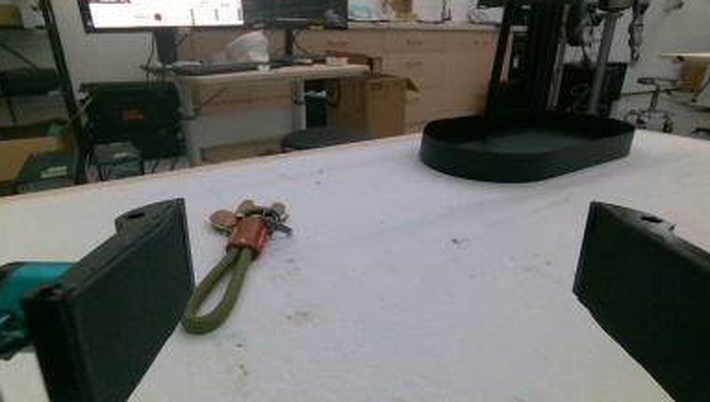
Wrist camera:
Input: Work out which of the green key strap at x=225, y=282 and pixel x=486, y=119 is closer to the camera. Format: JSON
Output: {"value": "green key strap at x=225, y=282"}
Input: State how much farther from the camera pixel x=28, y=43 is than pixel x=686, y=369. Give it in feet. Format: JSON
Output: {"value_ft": 7.4}
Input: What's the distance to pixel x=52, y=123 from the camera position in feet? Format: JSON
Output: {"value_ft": 7.4}
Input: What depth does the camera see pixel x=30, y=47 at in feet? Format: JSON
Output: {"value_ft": 7.6}
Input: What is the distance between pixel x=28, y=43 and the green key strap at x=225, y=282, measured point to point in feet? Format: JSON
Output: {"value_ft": 9.8}
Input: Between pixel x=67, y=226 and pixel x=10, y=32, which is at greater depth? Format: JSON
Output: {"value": "pixel x=10, y=32"}
